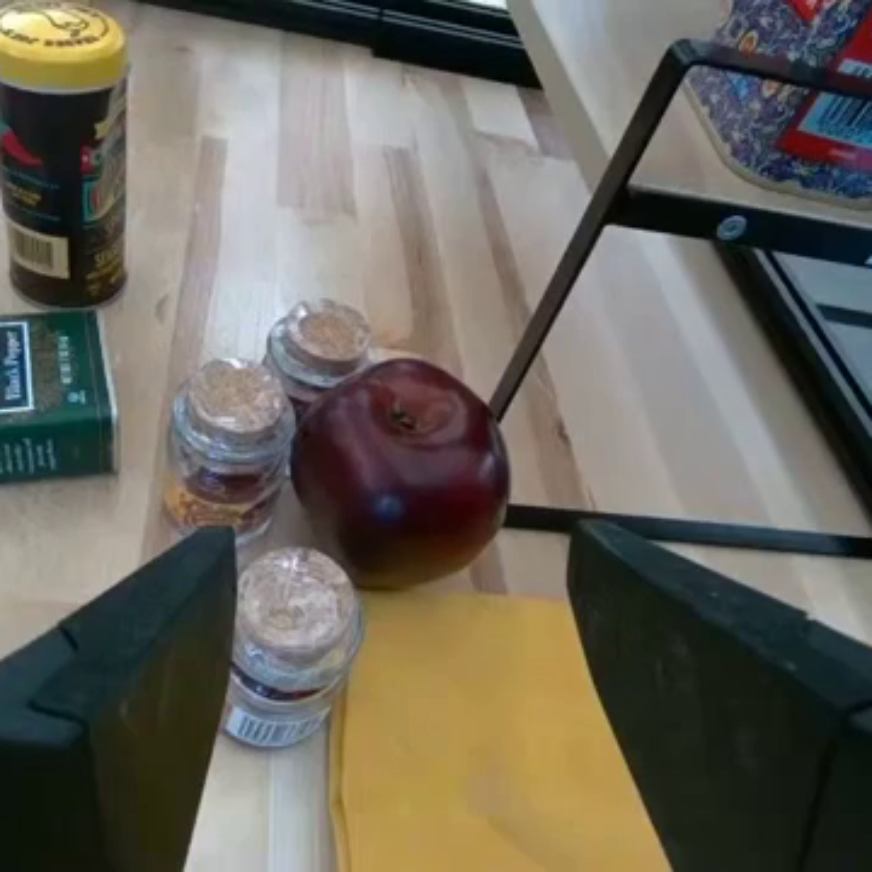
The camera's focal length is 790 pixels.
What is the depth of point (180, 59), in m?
0.495
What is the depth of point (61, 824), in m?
0.055
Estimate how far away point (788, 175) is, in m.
0.209
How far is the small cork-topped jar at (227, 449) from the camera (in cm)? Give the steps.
True size ≈ 3.7 cm
Edge pixels: (169, 440), (287, 459)
Size in pixels = √((287 - 169)² + (459 - 440)²) = 120 px
Depth = focal length · true size / size in pixels = 790 · 3.7 / 120 = 24.4 cm
